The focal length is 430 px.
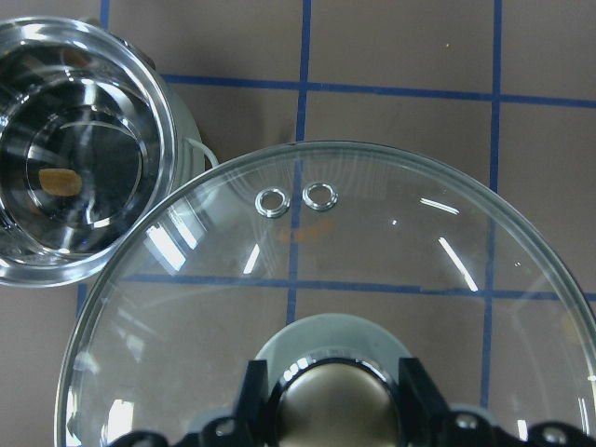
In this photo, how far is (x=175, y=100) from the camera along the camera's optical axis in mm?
398

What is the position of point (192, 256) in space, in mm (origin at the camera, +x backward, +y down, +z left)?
(-233, 19, 60)

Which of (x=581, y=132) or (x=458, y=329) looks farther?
(x=581, y=132)

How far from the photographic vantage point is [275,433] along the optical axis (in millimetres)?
133

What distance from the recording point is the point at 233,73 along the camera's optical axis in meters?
0.510

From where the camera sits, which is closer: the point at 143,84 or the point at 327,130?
the point at 143,84

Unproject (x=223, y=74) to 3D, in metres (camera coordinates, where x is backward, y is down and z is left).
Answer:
(-0.510, -0.173, 0.096)

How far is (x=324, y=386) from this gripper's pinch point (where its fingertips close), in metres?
0.026

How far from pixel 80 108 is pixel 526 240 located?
0.446m

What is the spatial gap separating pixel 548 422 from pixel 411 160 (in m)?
0.139

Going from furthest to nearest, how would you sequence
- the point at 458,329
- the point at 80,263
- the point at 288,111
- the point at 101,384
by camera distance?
the point at 288,111, the point at 458,329, the point at 80,263, the point at 101,384

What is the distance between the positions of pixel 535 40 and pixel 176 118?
0.439 metres

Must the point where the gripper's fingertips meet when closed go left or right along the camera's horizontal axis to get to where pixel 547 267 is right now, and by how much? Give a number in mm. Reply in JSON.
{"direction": "right", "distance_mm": 106}

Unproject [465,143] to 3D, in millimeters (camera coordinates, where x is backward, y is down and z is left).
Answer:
(-518, -92, -194)

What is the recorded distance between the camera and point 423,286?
478 mm

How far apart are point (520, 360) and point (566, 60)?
36.3cm

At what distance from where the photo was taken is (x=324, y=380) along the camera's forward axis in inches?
5.34

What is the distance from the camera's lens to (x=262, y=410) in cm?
12.7

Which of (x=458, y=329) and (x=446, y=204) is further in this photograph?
(x=458, y=329)

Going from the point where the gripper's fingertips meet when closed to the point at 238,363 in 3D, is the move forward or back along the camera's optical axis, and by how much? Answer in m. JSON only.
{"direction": "forward", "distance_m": 0.077}

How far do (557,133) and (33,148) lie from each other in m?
0.602

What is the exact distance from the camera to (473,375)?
1.573ft

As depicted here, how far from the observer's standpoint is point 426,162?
0.217 meters

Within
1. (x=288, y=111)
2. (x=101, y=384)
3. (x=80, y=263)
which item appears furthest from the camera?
(x=288, y=111)

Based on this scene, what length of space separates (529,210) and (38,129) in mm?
567

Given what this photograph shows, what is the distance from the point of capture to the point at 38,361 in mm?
496

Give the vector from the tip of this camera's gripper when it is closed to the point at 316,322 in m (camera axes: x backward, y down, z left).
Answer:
(-0.008, -0.020, 0.006)
